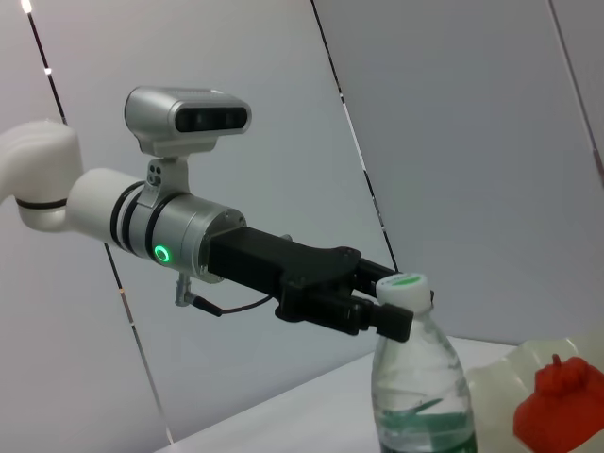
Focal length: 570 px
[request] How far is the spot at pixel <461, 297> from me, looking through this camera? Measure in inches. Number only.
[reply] 31.5
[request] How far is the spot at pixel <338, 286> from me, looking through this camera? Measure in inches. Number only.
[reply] 14.8
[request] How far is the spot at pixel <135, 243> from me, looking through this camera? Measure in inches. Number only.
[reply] 16.9
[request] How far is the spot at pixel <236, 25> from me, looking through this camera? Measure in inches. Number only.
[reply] 34.0
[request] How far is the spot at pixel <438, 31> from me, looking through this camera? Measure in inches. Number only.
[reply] 26.8
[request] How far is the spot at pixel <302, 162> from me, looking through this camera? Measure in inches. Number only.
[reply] 34.8
